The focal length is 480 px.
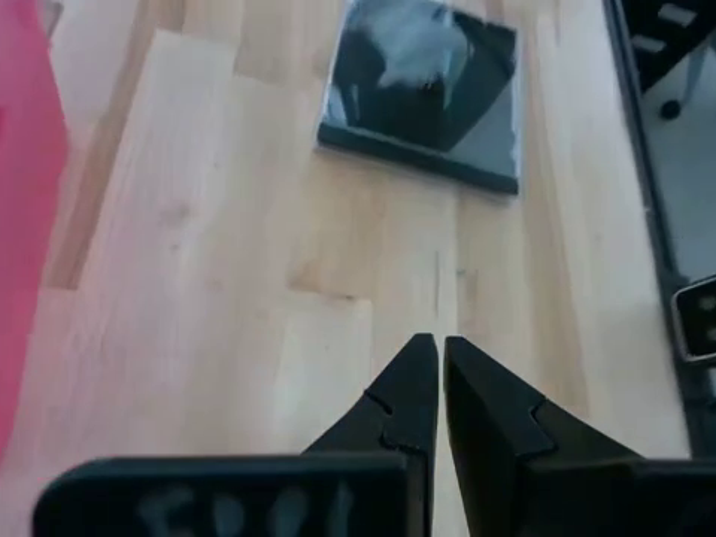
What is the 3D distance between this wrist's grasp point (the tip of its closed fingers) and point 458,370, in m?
0.023

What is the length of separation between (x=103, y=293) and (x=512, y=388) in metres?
0.195

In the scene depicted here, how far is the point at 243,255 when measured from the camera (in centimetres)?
23.7

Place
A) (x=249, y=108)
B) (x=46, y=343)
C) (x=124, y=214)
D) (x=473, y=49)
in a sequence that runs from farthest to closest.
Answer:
(x=473, y=49)
(x=249, y=108)
(x=124, y=214)
(x=46, y=343)

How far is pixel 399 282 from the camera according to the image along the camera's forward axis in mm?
251

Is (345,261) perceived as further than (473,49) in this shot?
No

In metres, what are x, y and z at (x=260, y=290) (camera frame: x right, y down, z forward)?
(-0.046, 0.010, 0.233)

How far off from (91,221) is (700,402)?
0.336m

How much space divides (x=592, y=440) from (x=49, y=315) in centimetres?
21.7

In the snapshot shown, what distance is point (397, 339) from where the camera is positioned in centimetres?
23.9

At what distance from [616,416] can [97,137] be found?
30.2 cm

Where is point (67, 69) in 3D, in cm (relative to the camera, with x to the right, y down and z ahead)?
(-14.4, -9.9, 25.3)

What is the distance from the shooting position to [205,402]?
0.210 metres

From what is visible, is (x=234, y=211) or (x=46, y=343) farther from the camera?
(x=234, y=211)

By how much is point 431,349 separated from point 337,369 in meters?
0.137

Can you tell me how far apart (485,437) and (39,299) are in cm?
20.6

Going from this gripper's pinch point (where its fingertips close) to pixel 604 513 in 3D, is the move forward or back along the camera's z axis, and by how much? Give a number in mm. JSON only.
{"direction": "back", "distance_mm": 69}

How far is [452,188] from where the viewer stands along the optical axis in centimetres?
28.1

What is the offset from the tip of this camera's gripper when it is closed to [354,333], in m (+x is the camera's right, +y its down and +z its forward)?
(-0.021, 0.011, 0.127)

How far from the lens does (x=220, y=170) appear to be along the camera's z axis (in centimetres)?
25.2

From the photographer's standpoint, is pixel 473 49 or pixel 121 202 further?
pixel 473 49

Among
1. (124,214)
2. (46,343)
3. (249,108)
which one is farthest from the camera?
(249,108)

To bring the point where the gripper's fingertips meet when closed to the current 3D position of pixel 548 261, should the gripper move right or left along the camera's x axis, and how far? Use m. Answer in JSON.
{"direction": "right", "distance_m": 0.093}

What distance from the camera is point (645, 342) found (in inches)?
10.71

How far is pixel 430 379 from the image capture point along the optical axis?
0.263ft

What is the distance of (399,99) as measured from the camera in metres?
0.288

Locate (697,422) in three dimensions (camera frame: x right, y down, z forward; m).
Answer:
(0.196, 0.089, 0.259)
